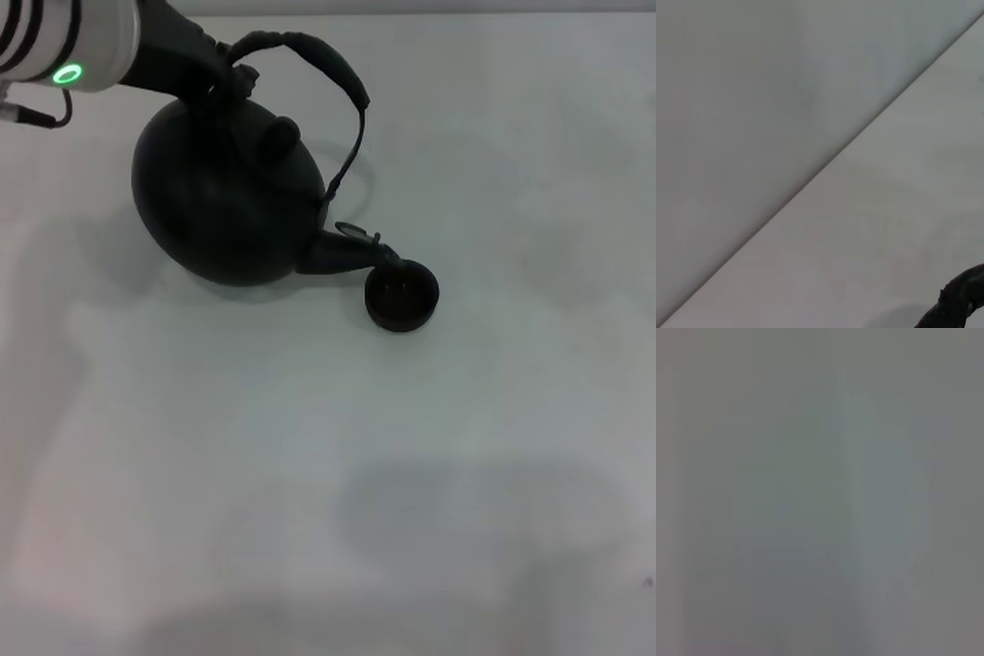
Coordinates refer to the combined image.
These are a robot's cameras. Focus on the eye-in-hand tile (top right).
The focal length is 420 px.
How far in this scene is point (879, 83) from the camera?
0.50m

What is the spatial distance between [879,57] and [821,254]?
0.23 metres

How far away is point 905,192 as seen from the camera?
43.3 cm

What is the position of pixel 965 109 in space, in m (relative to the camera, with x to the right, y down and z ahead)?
(0.170, -0.064, 0.500)

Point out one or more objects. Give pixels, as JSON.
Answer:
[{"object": "handle", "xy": [974, 290]}]

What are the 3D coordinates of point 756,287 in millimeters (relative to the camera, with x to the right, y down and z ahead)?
(-60, 116, 388)

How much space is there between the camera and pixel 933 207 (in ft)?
1.36

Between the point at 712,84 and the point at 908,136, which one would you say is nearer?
the point at 712,84

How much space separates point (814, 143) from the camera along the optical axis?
0.45 m

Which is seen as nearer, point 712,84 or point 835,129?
point 712,84

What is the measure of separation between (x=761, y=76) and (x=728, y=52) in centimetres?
4.2

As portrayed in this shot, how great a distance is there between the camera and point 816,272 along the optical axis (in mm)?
387

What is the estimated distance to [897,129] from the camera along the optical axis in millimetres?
498

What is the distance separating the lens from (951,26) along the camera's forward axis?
0.58m

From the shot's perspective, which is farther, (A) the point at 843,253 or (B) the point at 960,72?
(B) the point at 960,72

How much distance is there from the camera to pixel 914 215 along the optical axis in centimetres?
41.3

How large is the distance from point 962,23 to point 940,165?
25.8 cm

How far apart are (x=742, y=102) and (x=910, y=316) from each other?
0.23m
